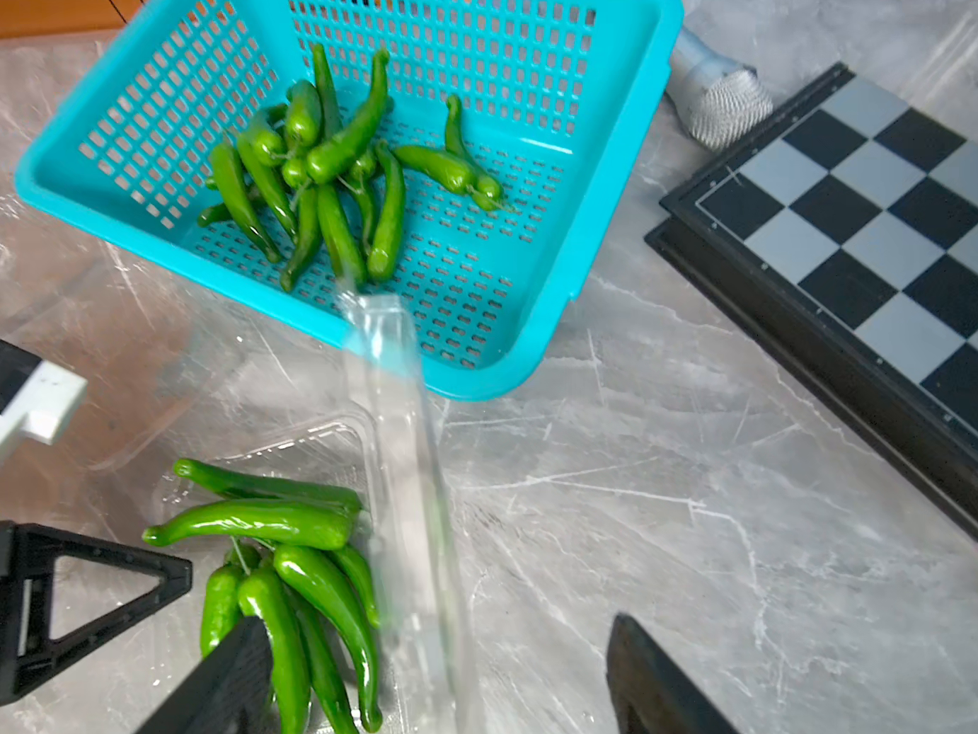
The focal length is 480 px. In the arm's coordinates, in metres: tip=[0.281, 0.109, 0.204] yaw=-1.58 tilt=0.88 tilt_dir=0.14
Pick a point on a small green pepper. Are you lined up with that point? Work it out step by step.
Small green pepper: at (262, 597)
Spot straight below the gripper: (494, 609)
Gap right in the picture ≈ -0.112 m
Gap up in the picture ≈ 0.005 m
Picture right, in the arm's axes = (cos(yaw), sin(yaw)) = (cos(-1.58), sin(-1.58)) = (-0.009, -1.000)
Picture up, in the arm's axes = (-sin(yaw), cos(yaw)) = (1.000, -0.009)
Move = gap right × picture right + gap up × picture up = -0.112 × (-0.009, -1.000) + 0.005 × (1.000, -0.009) = (0.006, 0.112) m
New position = tip + move = (0.281, 0.109) + (0.006, 0.112) = (0.287, 0.221) m
Length of the move = √(0.006² + 0.112²) = 0.112 m
Lined up (within 0.02 m)? 0.112 ≥ 0.02, so no
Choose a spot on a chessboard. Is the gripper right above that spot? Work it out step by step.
Chessboard: at (933, 287)
Spot straight below the gripper: (494, 609)
Gap right in the picture ≈ 0.243 m
Gap up in the picture ≈ 0.152 m
Picture right, in the arm's axes = (cos(yaw), sin(yaw)) = (cos(-1.58), sin(-1.58)) = (-0.009, -1.000)
Picture up, in the arm's axes = (-sin(yaw), cos(yaw)) = (1.000, -0.009)
Move = gap right × picture right + gap up × picture up = 0.243 × (-0.009, -1.000) + 0.152 × (1.000, -0.009) = (0.150, -0.244) m
New position = tip + move = (0.281, 0.109) + (0.150, -0.244) = (0.431, -0.135) m
Length of the move = √(0.150² + (-0.244)²) = 0.286 m
Lined up (within 0.02 m)? 0.286 ≥ 0.02, so no
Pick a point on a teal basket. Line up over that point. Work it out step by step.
Teal basket: at (545, 39)
Spot straight below the gripper: (494, 609)
Gap right in the picture ≈ 0.050 m
Gap up in the picture ≈ 0.321 m
Picture right, in the arm's axes = (cos(yaw), sin(yaw)) = (cos(-1.58), sin(-1.58)) = (-0.009, -1.000)
Picture up, in the arm's axes = (-sin(yaw), cos(yaw)) = (1.000, -0.009)
Move = gap right × picture right + gap up × picture up = 0.050 × (-0.009, -1.000) + 0.321 × (1.000, -0.009) = (0.321, -0.053) m
New position = tip + move = (0.281, 0.109) + (0.321, -0.053) = (0.602, 0.056) m
Length of the move = √(0.321² + (-0.053)²) = 0.325 m
Lined up before the move (within 0.02 m)? 0.325 ≥ 0.02, so no
